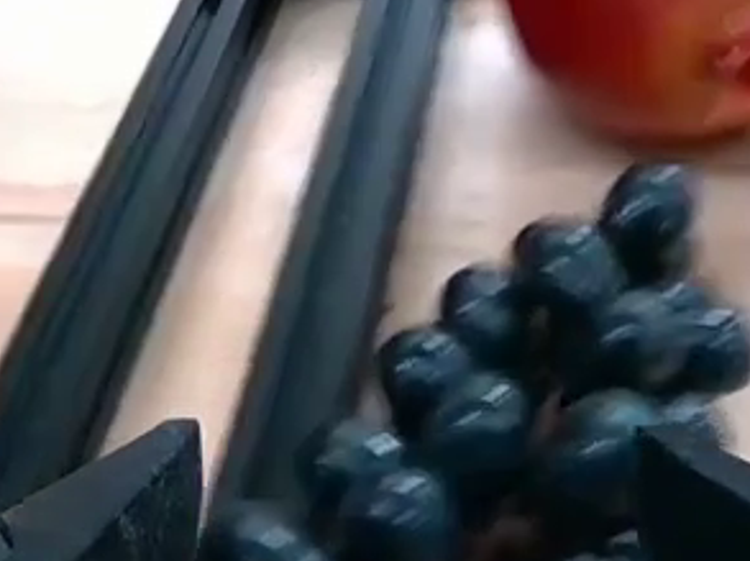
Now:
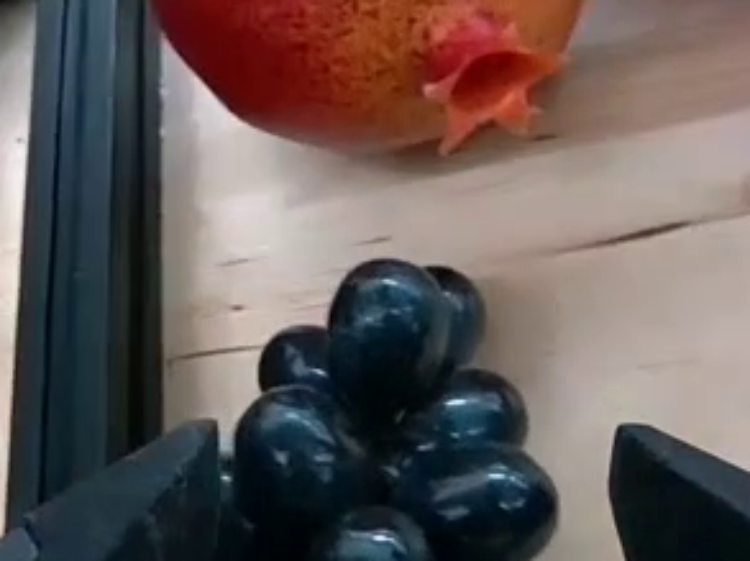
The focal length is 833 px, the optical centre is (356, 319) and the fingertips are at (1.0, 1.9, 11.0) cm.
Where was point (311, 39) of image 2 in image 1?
[639, 8]
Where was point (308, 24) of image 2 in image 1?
out of view
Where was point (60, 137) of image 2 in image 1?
[372, 73]
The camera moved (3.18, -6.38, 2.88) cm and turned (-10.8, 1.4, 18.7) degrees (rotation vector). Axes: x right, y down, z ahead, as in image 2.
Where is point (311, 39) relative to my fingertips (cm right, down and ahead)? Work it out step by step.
In image 1: (639, 8)
Lens distortion: small
With the camera's turn undone = (639, 8) rotated by (10.8, -1.4, -18.7) degrees = (493, -264)
Disparity in y = -264 - 39 = -303 px
Pixels from centre = -264 - 319 = -583 px
Depth = (focal length * move down - pixels from centre * move ahead) / disparity = (833 * (-6.38) - (-583) * 2.88) / (-303) = (-5314.54 - (-1679.04)) / (-303) = -3635.5 / (-303) = 12.0 cm
Right of the camera = (x - centre x) * depth / focal length = (311 - 356) * 12.0 / 833 = -0.6 cm
Down from the camera = (y - centre y) * depth / focal length = (39 - 319) * 12.0 / 833 = -4.0 cm
Offset = (right, down, depth) - fingertips = (-0.6, -4.0, 12.0) - (1.0, 1.9, 11.0) = (-1.6, -5.9, 1.0) cm
Between the fingers? no
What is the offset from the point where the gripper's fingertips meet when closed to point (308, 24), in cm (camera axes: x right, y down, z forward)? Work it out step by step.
In image 1: out of view, so can't triangulate
Estimated depth ≈ 11.8 cm
Right of the camera = (x - centre x) * depth / focal length = (308 - 356) * 11.8 / 833 = -0.7 cm
Down from the camera = (y - centre y) * depth / focal length = (24 - 319) * 11.8 / 833 = -4.2 cm
Offset = (right, down, depth) - fingertips = (-0.7, -4.2, 11.8) - (1.0, 1.9, 11.0) = (-1.7, -6.1, 0.8) cm
Between the fingers? no
